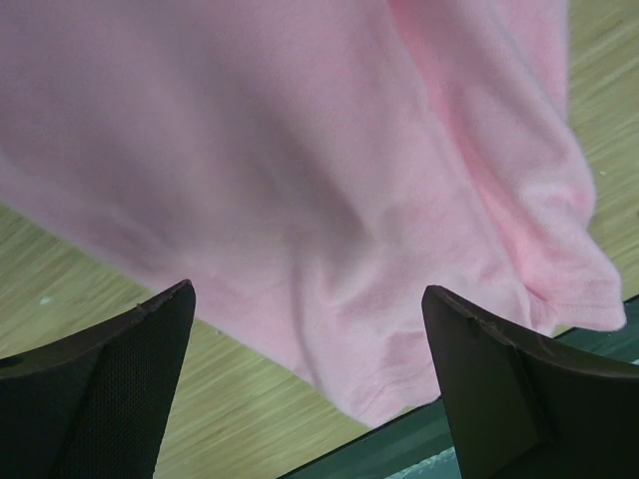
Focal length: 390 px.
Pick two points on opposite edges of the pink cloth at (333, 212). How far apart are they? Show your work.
Actual span ≈ 24.2 cm
Opposite edges: (22, 212), (592, 212)
Span in the image = 592 - 22 = 570 px
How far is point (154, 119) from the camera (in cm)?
12.6
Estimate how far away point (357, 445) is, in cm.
33.7
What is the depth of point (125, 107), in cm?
12.1
